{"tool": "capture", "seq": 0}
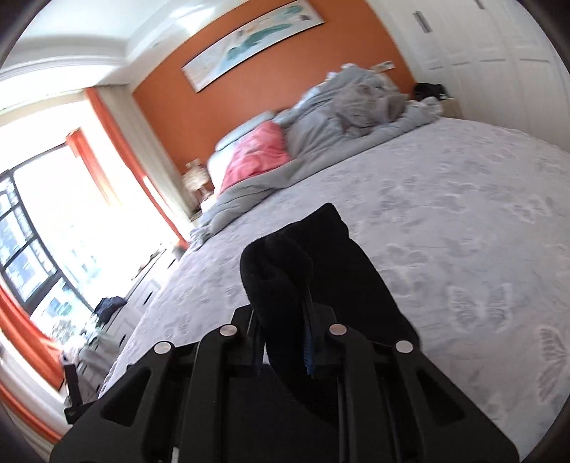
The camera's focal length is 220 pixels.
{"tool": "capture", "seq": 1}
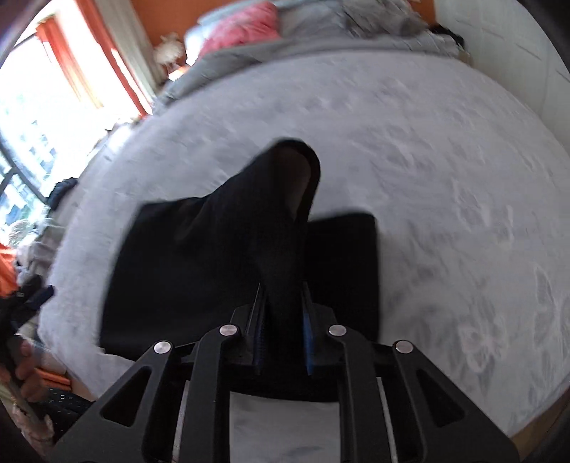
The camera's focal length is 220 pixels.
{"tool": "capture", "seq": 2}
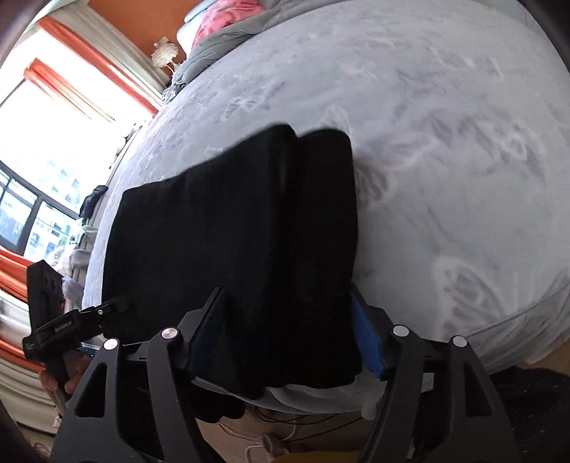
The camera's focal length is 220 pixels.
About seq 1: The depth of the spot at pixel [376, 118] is 13.7in.
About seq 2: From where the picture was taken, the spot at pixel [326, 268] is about 4.8in away.
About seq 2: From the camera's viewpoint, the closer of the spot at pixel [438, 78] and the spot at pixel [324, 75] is the spot at pixel [438, 78].
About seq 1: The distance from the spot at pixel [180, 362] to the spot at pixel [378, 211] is 9.5in.
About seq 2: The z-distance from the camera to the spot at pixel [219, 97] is 16.9in.
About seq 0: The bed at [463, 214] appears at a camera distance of 13.7in.
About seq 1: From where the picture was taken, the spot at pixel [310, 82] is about 20.6in away.
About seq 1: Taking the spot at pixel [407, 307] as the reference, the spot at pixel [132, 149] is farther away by 17.5in.
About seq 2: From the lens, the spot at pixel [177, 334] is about 2.7in away.
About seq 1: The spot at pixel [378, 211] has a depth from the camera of 9.4in.
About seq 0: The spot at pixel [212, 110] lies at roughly 74.4in from the camera.
